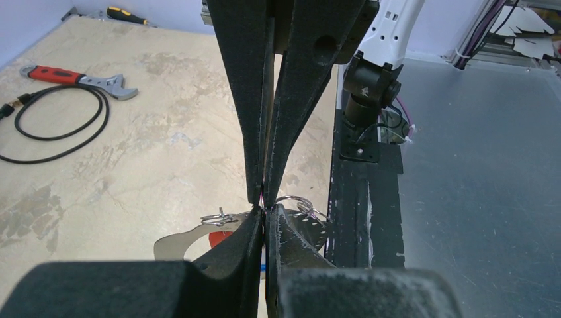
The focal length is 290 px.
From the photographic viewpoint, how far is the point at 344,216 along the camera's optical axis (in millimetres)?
437

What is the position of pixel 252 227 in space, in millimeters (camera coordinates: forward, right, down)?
(108, -12, 25)

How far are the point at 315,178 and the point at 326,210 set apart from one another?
0.199 feet

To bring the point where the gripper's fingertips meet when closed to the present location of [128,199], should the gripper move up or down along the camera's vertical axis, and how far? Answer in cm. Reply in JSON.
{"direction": "down", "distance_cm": 3.4}

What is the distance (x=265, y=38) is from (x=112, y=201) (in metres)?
0.438

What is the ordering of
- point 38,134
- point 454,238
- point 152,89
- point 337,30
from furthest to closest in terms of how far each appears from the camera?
point 152,89 > point 38,134 > point 454,238 > point 337,30

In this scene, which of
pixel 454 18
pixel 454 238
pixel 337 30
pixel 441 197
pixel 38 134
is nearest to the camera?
pixel 337 30

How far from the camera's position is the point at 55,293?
0.031m

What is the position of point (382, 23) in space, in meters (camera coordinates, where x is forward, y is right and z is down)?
(0.408, 0.141, -0.199)

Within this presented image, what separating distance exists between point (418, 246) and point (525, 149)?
0.335 metres

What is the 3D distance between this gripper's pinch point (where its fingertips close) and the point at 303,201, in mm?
303

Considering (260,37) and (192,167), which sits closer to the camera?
(260,37)

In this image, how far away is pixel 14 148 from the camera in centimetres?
47.7

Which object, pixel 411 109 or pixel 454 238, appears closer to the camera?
pixel 454 238

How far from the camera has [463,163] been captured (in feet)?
1.674

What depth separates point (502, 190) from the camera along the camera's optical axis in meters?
0.480

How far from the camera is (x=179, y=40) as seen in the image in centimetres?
70.4

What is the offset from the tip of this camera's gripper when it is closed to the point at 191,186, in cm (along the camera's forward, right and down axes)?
(30.6, -14.2, 1.6)

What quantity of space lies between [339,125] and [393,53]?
17.0 centimetres

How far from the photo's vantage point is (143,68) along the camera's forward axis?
626 mm

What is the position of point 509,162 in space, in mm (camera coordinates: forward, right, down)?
(519, 414, 2)

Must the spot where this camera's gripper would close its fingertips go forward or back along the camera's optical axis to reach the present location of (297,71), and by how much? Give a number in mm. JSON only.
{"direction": "back", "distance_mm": 55}

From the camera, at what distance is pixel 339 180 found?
476mm

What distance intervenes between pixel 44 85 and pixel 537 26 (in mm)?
1262

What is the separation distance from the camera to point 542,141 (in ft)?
1.832

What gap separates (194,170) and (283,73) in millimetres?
411

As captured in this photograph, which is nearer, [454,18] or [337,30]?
[337,30]
